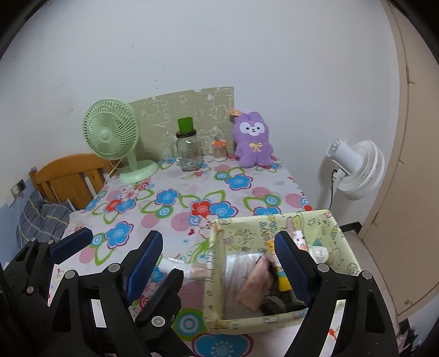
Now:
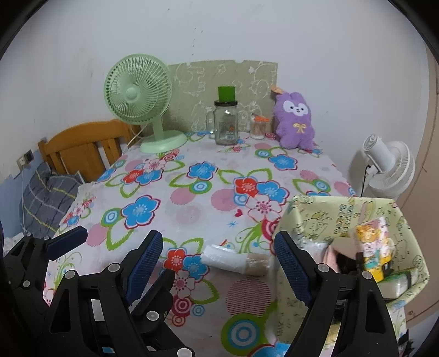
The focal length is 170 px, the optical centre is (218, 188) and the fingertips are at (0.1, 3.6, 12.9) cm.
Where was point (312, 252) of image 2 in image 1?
[245, 262]
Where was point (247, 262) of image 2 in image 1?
[191, 270]
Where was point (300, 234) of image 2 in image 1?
[217, 250]
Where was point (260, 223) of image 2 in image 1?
[208, 239]
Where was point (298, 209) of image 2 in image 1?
[214, 230]
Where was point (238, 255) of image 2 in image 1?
[185, 265]
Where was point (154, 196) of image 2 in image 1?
[129, 222]
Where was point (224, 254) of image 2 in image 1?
[175, 264]
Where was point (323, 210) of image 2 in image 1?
[244, 228]
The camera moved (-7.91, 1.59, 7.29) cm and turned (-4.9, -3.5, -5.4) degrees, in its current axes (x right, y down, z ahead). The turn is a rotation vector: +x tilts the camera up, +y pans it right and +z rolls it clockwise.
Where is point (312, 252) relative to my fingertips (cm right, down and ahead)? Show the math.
Same point in image 1: (245, 262)
Lens distortion: too large to triangulate
Depth ≈ 19.6 cm
Right of the camera ≈ 13.1 cm
Down from the camera ≈ 8.9 cm
Offset = (right, down, depth) - fingertips = (13.1, 8.9, 19.6) - (0.1, 3.6, 12.9) = (13.0, 5.3, 6.7) cm
Between the fingers? no
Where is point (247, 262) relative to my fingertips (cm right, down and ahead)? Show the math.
Same point in image 1: (191, 270)
Lens distortion: too large to triangulate
Depth ≈ 20.1 cm
Right of the camera ≈ 3.8 cm
Down from the camera ≈ 9.6 cm
Offset = (right, down, depth) - fingertips = (3.8, 9.6, 20.1) - (0.1, 3.6, 12.9) = (3.7, 6.0, 7.2) cm
Between the fingers? no
